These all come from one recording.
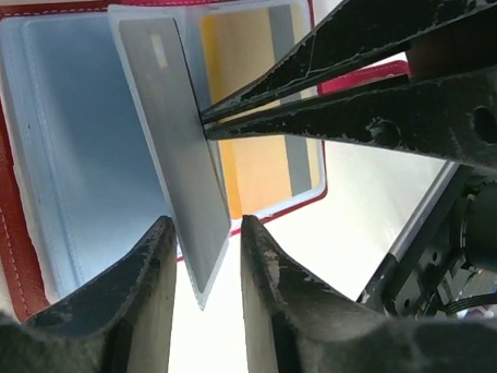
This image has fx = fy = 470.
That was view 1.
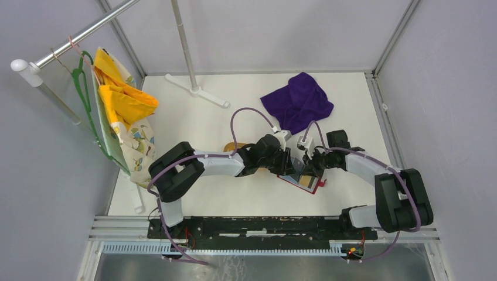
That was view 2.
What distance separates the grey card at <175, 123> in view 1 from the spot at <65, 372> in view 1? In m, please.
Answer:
around 0.112 metres
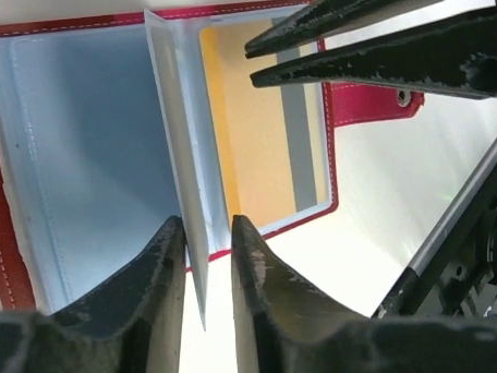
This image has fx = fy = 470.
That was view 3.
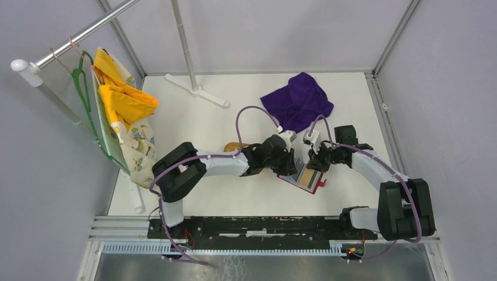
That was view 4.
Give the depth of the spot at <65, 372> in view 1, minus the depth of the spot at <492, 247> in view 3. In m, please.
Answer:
-0.270 metres
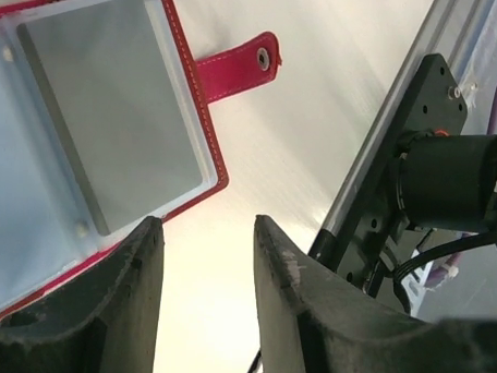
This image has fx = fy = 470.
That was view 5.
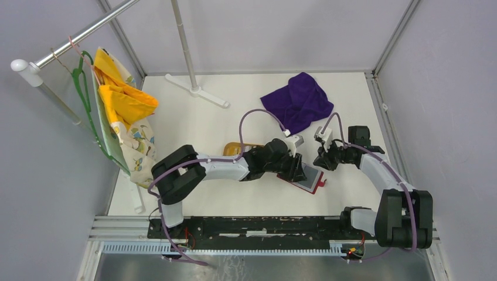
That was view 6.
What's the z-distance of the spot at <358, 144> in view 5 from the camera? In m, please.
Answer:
around 0.311 metres
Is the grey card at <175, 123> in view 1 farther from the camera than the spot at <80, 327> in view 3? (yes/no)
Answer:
yes
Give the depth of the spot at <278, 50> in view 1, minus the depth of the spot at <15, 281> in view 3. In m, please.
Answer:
0.048 metres
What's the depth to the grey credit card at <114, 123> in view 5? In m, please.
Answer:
around 0.182 metres
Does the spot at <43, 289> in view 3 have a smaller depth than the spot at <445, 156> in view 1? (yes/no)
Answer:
no
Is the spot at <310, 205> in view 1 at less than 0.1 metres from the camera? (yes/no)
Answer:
no
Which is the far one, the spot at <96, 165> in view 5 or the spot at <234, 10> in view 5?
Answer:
the spot at <234, 10> in view 5
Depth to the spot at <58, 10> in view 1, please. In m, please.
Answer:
around 0.146 metres
